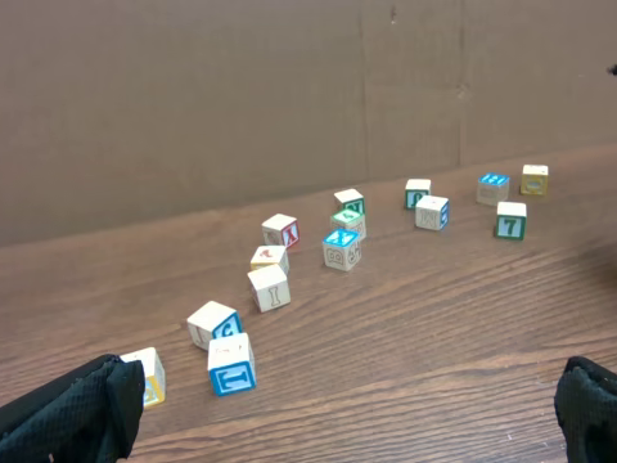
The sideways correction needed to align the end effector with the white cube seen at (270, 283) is 0.057 m left.
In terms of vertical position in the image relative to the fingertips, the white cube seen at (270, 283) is further up.
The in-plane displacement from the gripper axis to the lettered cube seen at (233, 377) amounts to 0.072 m left and 0.157 m down.
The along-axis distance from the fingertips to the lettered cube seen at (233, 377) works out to 0.156 m.
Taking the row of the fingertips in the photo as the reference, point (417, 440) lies below it.
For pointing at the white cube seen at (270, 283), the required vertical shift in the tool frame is down.
